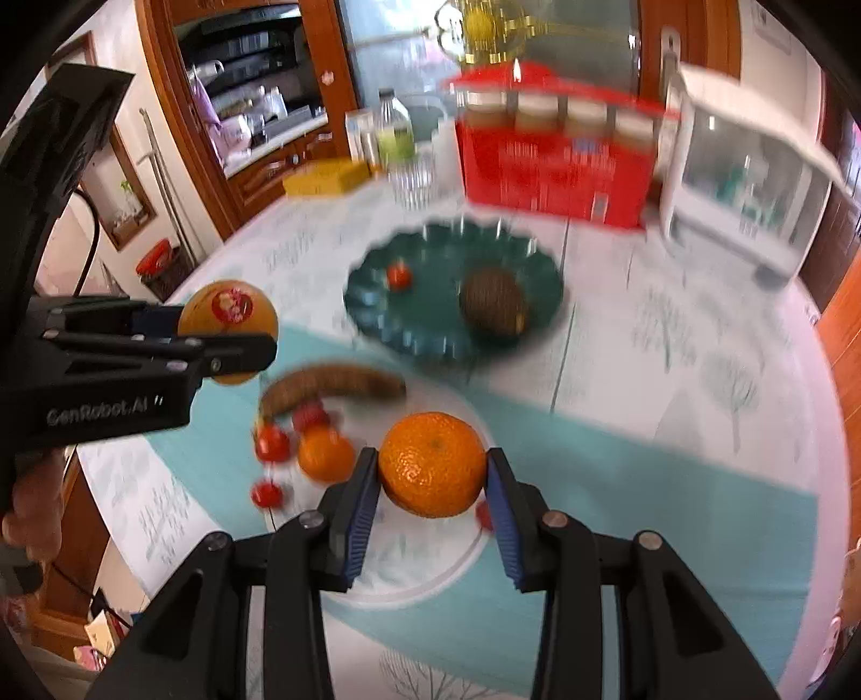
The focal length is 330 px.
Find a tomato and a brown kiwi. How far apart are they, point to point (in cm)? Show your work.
Tomato: pixel (400, 276), depth ≈ 35.7 cm
Brown kiwi: pixel (493, 302), depth ≈ 27.8 cm
Gap across the image ≈ 10.0 cm
Depth gap = 35.7 - 27.8 = 7.9 cm
Straight-line distance = sqrt(gap across the image^2 + depth gap^2) = sqrt(10.0^2 + 7.9^2) = 12.7 cm
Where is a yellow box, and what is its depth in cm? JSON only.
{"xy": [326, 176], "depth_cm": 55.6}
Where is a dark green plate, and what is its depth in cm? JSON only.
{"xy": [377, 302], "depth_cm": 35.9}
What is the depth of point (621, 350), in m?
0.295
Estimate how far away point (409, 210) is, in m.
0.500
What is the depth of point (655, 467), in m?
0.223
